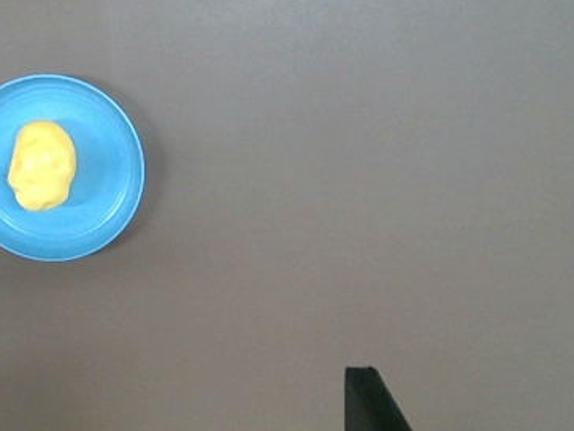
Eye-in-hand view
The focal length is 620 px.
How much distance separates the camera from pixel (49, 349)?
0.694 m
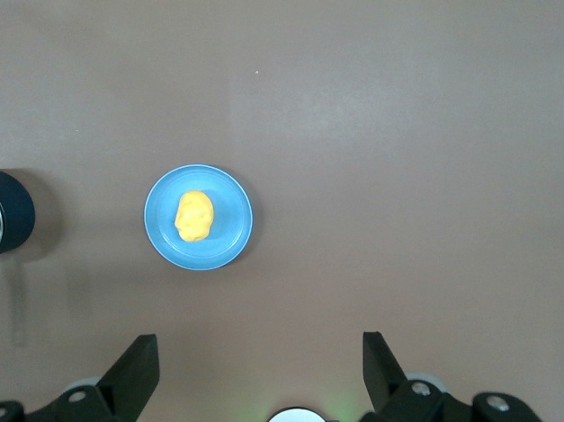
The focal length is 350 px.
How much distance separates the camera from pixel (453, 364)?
0.727 m
